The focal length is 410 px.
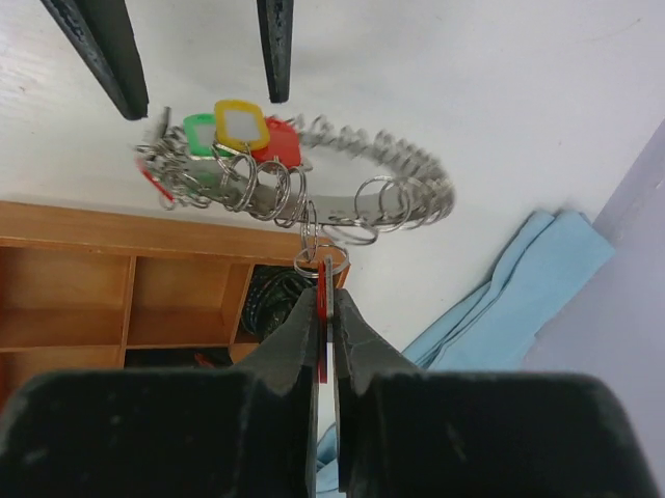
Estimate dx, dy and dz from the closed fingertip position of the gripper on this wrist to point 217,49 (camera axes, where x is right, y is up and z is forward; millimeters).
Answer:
(-76, 153, 123)

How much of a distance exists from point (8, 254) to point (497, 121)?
1.404ft

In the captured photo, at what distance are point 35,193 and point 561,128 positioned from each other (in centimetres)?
49.0

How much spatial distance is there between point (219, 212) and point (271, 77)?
23.7cm

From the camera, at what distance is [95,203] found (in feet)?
0.959

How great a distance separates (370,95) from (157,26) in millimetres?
163

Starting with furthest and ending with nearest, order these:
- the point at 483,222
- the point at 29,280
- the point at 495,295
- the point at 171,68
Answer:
the point at 495,295
the point at 483,222
the point at 29,280
the point at 171,68

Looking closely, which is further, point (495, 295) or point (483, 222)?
point (495, 295)

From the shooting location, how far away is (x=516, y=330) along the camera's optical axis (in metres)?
0.542

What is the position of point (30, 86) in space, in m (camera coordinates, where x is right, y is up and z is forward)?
(-0.183, 0.100, 0.244)

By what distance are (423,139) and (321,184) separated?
0.105 metres

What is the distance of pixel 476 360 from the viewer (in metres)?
0.533

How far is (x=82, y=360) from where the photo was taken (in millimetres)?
344

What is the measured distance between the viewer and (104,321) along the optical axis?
31.9cm

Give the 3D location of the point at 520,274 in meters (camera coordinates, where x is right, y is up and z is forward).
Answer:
(0.238, -0.031, 0.512)

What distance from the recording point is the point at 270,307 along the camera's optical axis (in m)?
0.325

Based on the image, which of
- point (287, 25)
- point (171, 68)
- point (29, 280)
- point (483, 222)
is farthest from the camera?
point (483, 222)

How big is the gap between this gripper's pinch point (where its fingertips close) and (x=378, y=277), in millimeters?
300

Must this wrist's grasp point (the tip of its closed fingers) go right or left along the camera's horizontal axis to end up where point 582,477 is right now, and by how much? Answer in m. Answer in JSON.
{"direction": "right", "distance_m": 0.020}

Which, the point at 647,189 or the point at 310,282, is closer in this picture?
the point at 310,282

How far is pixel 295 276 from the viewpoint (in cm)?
32.6

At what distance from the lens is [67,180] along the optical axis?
0.277 meters

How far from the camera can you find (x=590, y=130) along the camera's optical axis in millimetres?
457

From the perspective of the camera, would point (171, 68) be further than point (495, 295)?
No

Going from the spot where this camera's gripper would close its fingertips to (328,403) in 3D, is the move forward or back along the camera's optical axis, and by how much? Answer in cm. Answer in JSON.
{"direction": "back", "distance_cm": 3.9}

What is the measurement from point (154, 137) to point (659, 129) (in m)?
0.586

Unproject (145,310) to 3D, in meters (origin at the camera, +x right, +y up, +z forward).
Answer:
(-0.159, -0.052, 0.344)
